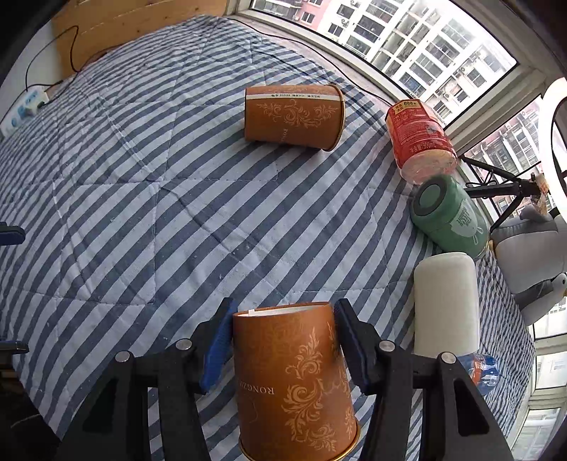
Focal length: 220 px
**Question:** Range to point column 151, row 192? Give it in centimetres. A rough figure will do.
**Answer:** 16 centimetres.

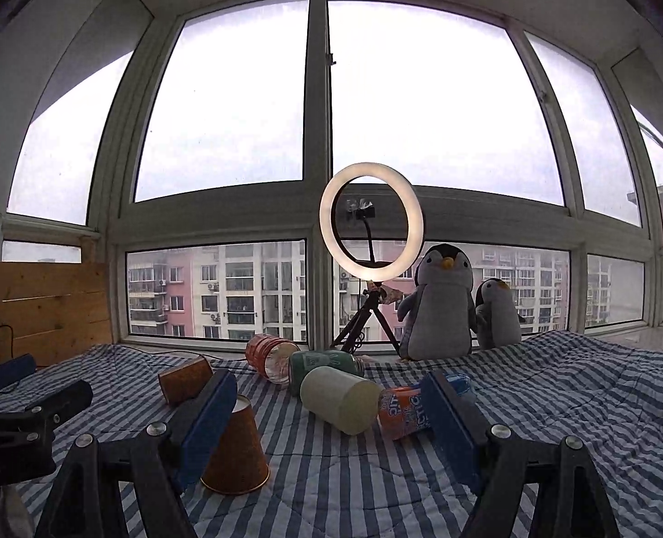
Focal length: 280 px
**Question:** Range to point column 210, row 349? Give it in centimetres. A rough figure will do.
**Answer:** 73 centimetres.

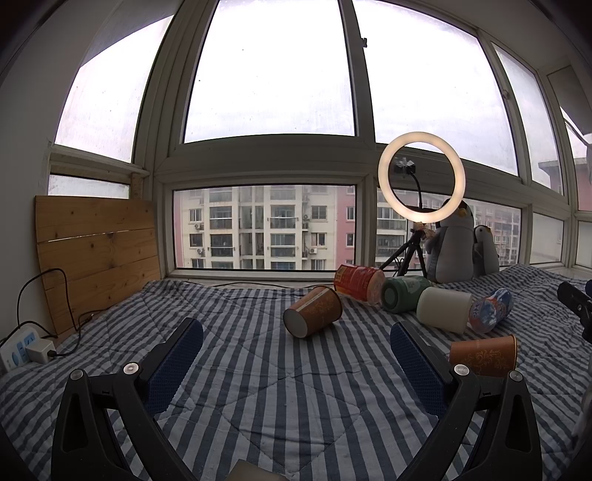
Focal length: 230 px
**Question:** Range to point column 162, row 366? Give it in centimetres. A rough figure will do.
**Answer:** 7 centimetres.

